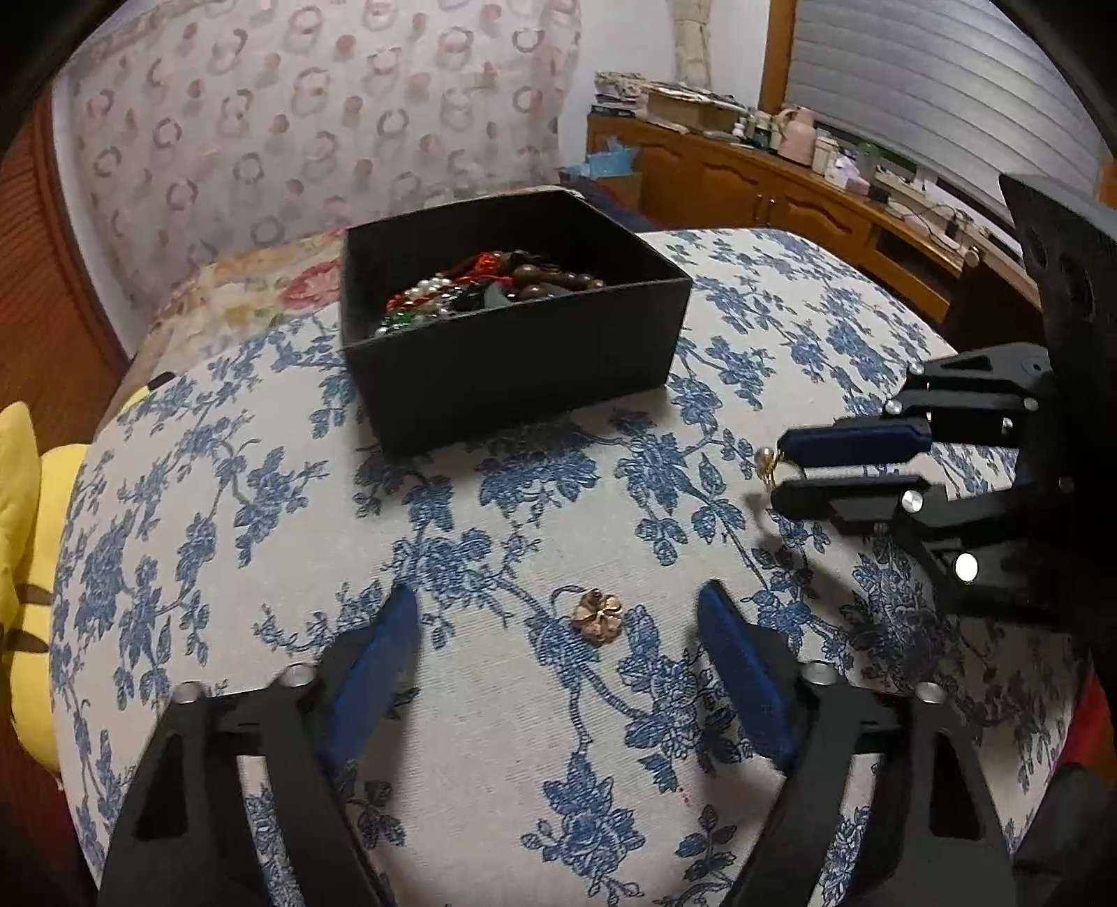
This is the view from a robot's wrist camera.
Of the black box at pixel 475,372 and the flower-shaped charm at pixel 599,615, the narrower object in reality is the flower-shaped charm.
The flower-shaped charm is the target; the vertical direction the black box at pixel 475,372 needs to travel in the image is down.
